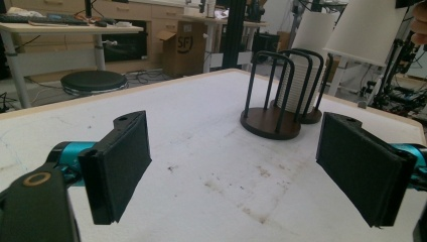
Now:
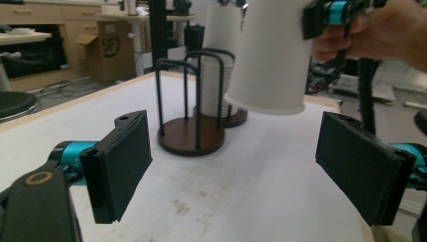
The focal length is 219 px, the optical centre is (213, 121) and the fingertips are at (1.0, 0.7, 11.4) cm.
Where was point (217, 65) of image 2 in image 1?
[305, 64]
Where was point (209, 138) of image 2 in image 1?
[287, 127]
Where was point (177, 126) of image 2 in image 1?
[257, 113]
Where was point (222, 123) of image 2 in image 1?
[298, 118]
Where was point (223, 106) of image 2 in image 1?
[303, 103]
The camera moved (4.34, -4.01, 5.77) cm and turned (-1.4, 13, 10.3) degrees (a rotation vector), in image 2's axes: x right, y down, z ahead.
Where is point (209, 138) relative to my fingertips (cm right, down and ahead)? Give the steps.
Match in image 1: (287, 127)
Lens distortion: small
Corrected for the turn = (287, 127) rotated by (1.4, -13, -10.3) degrees = (234, 113)
Shift in x = 234 − 209 = 25 px
Pixels from centre = 234 − 213 = 21 px
Depth = (focal length × move right − pixels from centre × move ahead) ÷ shift = (219 × 4.34 − 21 × 5.77) ÷ 25 = (950.46 − 121.17) ÷ 25 = 829.29 ÷ 25 = 33.2 cm
Right of the camera = (x − centre x) × depth ÷ focal length = (209 − 213) × 33.2 ÷ 219 = -0.6 cm
Down from the camera = (y − centre y) × depth ÷ focal length = (138 − 121) × 33.2 ÷ 219 = 2.6 cm
From the fingertips = (right, down, depth) − fingertips = (-0.6, 2.6, 33.2) − (1.0, 0.7, 11.4) = (-1.6, 1.9, 21.8) cm
Would the fingertips close on that exact spot? no
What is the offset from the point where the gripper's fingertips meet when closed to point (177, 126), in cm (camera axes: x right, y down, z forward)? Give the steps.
Match in image 1: (257, 113)
Lens distortion: small
Corrected for the turn = (257, 113) rotated by (1.4, -13, -10.3) degrees = (204, 105)
Shift in x = 204 − 177 = 27 px
Pixels from centre = 204 − 213 = -9 px
Depth = (focal length × move right − pixels from centre × move ahead) ÷ shift = (219 × 4.34 − (-9) × 5.77) ÷ 27 = (950.46 − (-51.93)) ÷ 27 = 1002.39 ÷ 27 = 37.1 cm
Right of the camera = (x − centre x) × depth ÷ focal length = (177 − 213) × 37.1 ÷ 219 = -6.1 cm
Down from the camera = (y − centre y) × depth ÷ focal length = (126 − 121) × 37.1 ÷ 219 = 0.8 cm
From the fingertips = (right, down, depth) − fingertips = (-6.1, 0.8, 37.1) − (1.0, 0.7, 11.4) = (-7.1, 0.1, 25.7) cm
Would the fingertips close on that exact spot? no
